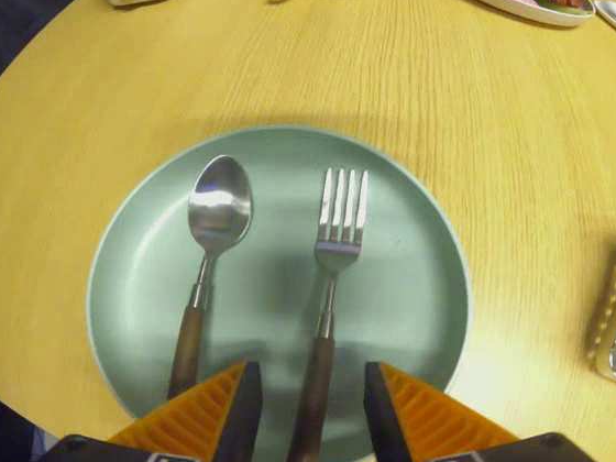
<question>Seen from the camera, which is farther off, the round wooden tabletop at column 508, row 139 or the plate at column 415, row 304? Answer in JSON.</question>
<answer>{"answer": "round wooden tabletop"}</answer>
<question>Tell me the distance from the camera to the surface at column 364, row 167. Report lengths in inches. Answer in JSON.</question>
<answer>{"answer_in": 8.0}</answer>
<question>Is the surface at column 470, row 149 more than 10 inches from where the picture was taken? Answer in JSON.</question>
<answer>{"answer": false}</answer>
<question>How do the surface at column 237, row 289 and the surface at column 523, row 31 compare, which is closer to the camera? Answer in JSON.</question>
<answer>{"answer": "surface at column 237, row 289"}</answer>
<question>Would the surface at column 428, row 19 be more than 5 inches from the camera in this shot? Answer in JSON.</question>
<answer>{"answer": true}</answer>
